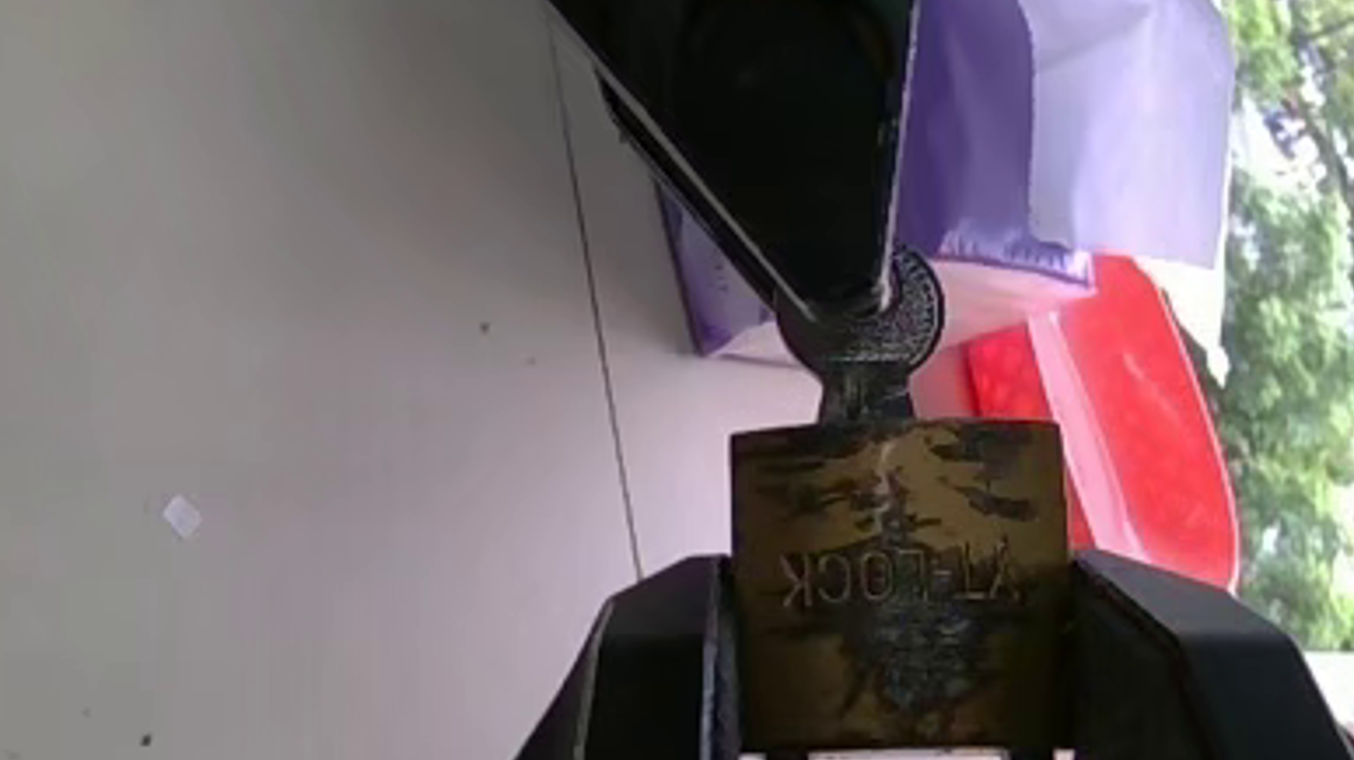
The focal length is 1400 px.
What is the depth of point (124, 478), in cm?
18.7
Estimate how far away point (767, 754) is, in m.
0.096
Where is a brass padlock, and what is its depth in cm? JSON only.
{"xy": [904, 548], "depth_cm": 9.5}
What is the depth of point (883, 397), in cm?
10.3
